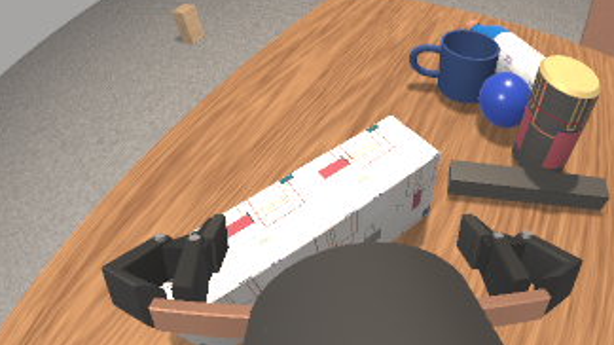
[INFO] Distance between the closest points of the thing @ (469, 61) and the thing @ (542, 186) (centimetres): 12.1 cm
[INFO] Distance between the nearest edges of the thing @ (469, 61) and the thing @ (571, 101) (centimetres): 7.7 cm
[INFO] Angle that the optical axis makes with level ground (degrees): 49°
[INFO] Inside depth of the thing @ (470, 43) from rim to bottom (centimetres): 6.6 cm
